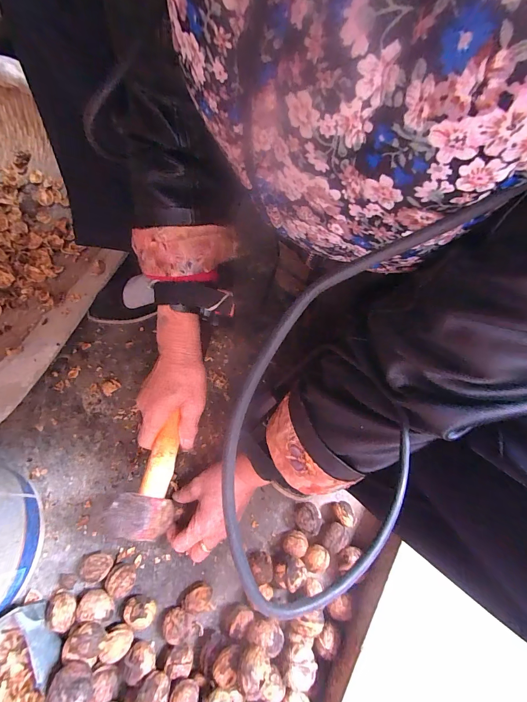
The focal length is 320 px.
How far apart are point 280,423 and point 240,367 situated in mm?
219

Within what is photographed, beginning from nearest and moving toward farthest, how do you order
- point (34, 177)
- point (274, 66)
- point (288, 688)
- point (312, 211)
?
point (274, 66) < point (312, 211) < point (288, 688) < point (34, 177)

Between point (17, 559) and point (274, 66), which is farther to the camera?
point (17, 559)

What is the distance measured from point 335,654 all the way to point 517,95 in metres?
0.448

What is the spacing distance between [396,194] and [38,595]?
51.0cm

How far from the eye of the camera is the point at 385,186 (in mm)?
112

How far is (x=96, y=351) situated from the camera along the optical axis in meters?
0.491

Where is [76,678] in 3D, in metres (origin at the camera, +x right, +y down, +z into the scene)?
(-0.170, 0.298, 0.288)

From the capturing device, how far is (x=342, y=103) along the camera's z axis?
0.097 metres

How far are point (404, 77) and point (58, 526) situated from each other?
0.509 m

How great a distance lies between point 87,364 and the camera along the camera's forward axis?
1.574 feet

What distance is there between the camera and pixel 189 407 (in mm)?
329

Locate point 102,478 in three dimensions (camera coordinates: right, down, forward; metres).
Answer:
(-0.209, 0.165, 0.411)

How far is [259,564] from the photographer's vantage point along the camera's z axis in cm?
35.6

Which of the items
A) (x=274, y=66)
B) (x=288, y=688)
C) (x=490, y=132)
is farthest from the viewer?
(x=288, y=688)

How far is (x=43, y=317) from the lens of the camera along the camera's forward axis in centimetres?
47.0

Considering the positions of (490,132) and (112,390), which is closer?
(490,132)

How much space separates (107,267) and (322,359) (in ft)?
1.378

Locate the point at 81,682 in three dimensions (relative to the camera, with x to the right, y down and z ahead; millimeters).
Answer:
(-165, 300, 287)

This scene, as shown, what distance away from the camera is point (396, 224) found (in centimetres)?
12.7

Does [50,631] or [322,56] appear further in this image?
[50,631]

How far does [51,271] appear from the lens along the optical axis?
1.703ft

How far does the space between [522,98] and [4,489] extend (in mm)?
481
